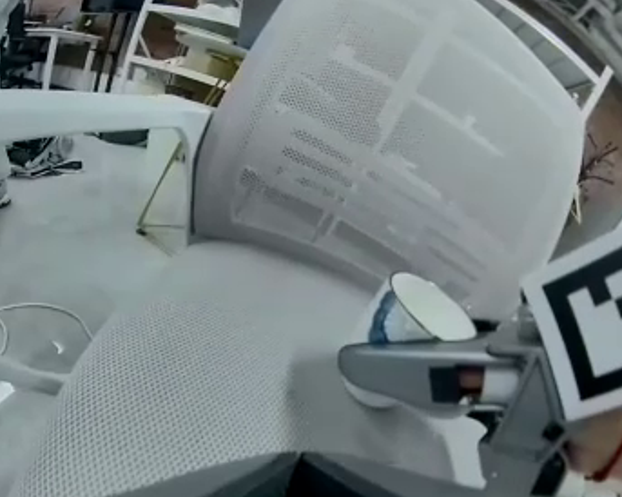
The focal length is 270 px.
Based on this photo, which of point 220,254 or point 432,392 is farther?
point 220,254

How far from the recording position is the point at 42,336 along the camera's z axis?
422 mm

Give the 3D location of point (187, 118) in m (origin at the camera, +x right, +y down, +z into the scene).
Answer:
(-0.103, -0.116, 0.222)

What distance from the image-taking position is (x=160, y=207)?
1.139 m

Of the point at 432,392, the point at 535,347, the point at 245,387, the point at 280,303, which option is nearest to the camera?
the point at 535,347

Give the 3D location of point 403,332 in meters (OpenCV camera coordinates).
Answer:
(0.058, 0.050, 0.159)

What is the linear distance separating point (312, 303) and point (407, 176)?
0.182m

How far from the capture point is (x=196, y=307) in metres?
0.210

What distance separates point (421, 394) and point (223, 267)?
0.719ft

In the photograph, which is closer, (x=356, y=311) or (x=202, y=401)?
(x=202, y=401)

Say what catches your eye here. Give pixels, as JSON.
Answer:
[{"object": "cup", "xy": [419, 311]}]

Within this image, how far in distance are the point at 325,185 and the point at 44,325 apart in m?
0.670

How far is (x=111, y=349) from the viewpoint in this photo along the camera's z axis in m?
0.142

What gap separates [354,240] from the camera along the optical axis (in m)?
0.357

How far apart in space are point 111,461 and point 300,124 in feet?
1.008

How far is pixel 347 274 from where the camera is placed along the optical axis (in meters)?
0.391

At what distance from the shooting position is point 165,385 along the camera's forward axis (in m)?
0.140

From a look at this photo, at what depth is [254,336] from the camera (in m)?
0.212
